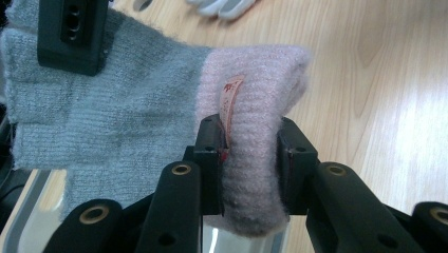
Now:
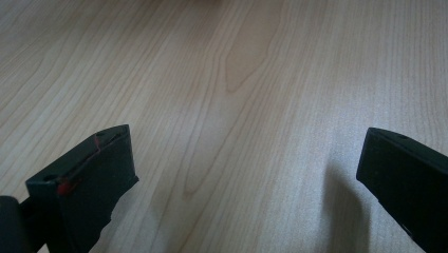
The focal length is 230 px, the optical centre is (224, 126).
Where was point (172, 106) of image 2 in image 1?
[335, 77]
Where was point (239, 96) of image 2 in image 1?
[372, 65]
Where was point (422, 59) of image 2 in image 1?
out of view
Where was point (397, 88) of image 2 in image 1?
out of view
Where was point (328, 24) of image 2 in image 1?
[421, 11]
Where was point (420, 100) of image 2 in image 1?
out of view
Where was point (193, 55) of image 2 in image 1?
[337, 48]
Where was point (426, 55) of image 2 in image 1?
out of view
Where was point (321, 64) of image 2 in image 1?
[420, 38]
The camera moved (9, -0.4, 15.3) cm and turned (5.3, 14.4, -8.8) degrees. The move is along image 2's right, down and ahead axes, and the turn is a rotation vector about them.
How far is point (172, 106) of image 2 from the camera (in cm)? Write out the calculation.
In image 1: (335, 77)
Lens distortion: small
With the camera's turn undone = (335, 77) rotated by (-5.3, -14.4, 8.8) degrees = (273, 114)
Shift in x = 273 - 172 = 101 px
Pixels from centre = 273 - 224 = 49 px
Depth = (focal length * move right - pixels from centre * move ahead) / shift = (230 * 9 - 49 * 15.3) / 101 = (2070 - 749.7) / 101 = 1320.3 / 101 = 13.1 cm
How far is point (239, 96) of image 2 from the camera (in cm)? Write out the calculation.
In image 1: (372, 65)
Lens distortion: small
With the camera's turn undone = (372, 65) rotated by (-5.3, -14.4, 8.8) degrees = (304, 109)
Shift in x = 304 - 239 = 65 px
Pixels from centre = 304 - 224 = 80 px
Depth = (focal length * move right - pixels from centre * move ahead) / shift = (230 * 9 - 80 * 15.3) / 65 = (2070 - 1224) / 65 = 846 / 65 = 13.0 cm
